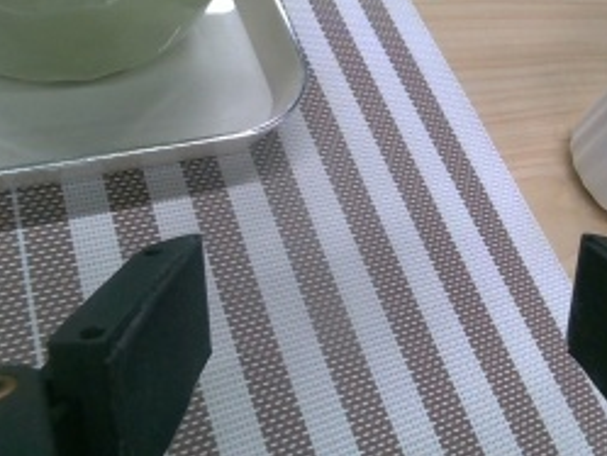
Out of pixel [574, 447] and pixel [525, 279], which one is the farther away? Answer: Pixel [525, 279], by depth.
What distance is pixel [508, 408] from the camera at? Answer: It's roughly 15.2 cm from the lens.
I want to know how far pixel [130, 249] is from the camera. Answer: That's 15.1 cm.
